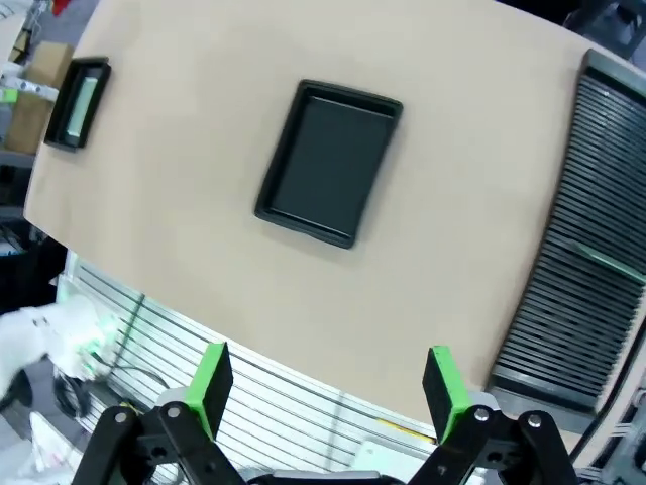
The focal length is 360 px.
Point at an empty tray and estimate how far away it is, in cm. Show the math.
Location: (328, 163)
Edge pixels: (301, 232), (353, 89)
Apparent span = √((353 - 301)² + (232 - 89)²) = 152 px
Real span ≈ 19.0 cm
Depth = focal length × real span / apparent span = 360 × 19.0 / 152 = 45.0 cm
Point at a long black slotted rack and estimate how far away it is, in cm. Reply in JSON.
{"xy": [590, 201], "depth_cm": 36.4}
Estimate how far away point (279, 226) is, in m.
0.477
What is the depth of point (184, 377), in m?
0.674
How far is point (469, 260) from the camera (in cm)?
42.5
